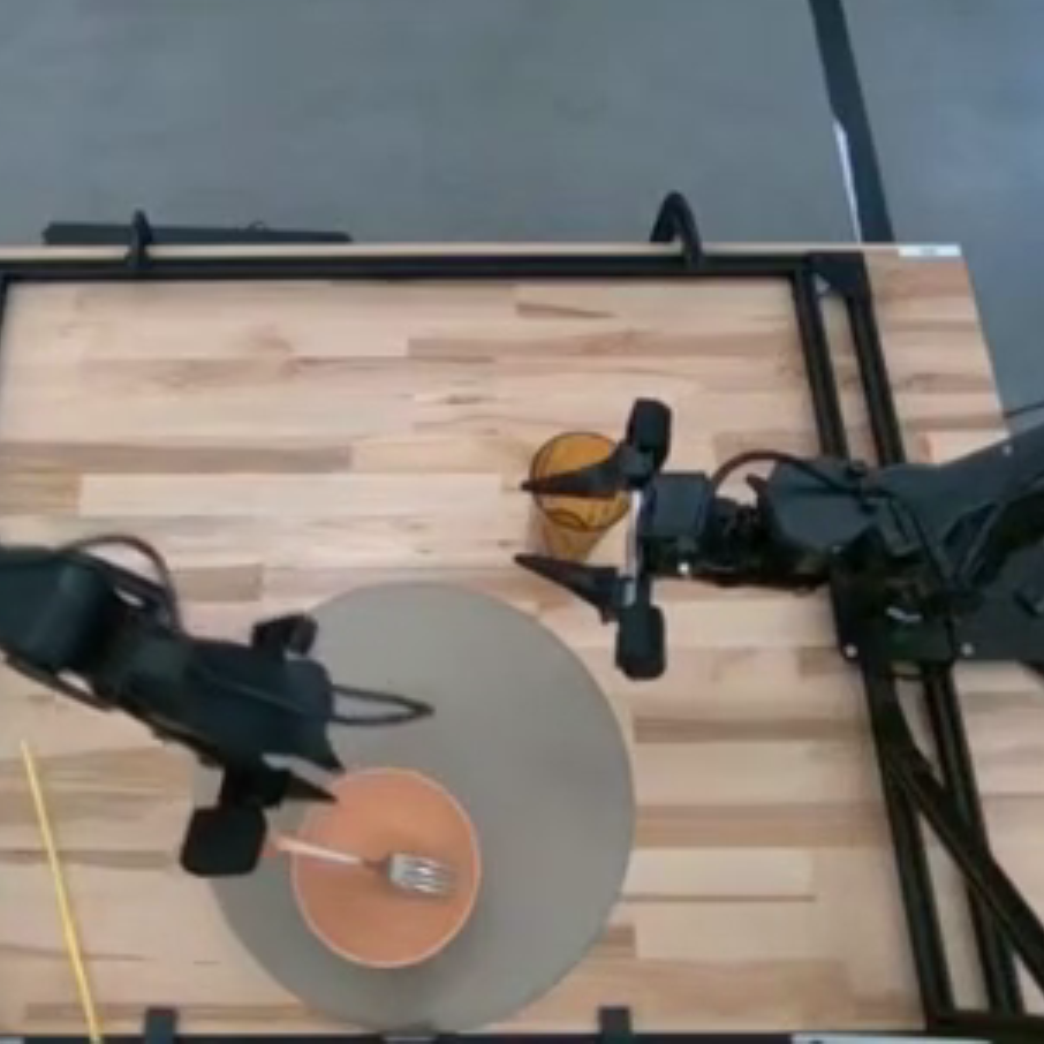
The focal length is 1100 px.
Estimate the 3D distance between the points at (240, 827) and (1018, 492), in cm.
54.8
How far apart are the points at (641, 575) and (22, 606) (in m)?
0.41
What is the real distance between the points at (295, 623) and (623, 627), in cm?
22.9
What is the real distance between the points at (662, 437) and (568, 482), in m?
0.07
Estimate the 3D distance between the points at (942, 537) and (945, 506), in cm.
2.2
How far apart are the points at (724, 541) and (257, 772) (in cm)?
34.8
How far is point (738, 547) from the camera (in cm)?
74.1
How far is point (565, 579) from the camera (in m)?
0.77
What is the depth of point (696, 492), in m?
0.70
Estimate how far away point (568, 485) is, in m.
0.79
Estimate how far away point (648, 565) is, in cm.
75.8
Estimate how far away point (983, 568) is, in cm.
88.1
